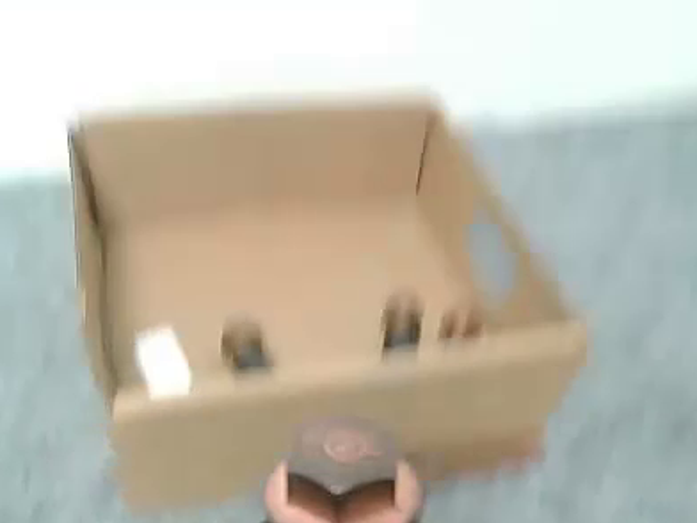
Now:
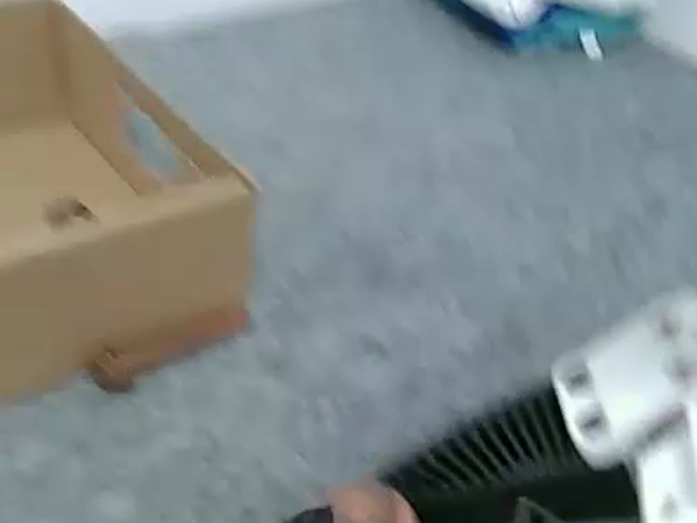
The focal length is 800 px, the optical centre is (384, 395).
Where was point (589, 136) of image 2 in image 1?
out of view
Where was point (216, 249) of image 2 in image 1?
[533, 391]
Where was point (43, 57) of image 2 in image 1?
[413, 157]
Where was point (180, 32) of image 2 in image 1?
[534, 133]
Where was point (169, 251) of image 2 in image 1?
[492, 387]
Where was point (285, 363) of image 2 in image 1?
[568, 510]
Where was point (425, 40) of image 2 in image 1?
out of view
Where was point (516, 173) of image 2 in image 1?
out of view
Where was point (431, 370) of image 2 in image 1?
out of view
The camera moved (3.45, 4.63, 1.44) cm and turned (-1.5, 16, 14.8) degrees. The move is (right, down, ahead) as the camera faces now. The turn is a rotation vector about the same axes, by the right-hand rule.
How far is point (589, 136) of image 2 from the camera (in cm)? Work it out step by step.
Match in image 1: out of view, so can't triangulate
Depth ≈ 55.0 cm
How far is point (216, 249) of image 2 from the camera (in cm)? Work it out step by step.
Match in image 1: (533, 391)
Lens distortion: small
With the camera's turn undone = (533, 391) rotated by (1.5, -16, -14.8) degrees = (302, 361)
Disparity in y = 361 − 249 = 112 px
Pixels from centre = 361 − 395 = -34 px
Depth = (focal length × move down − pixels from centre × move ahead) ÷ disparity = (800 × 4.63 − (-34) × 1.44) ÷ 112 = (3704 − (-48.96)) ÷ 112 = 3752.96 ÷ 112 = 33.5 cm
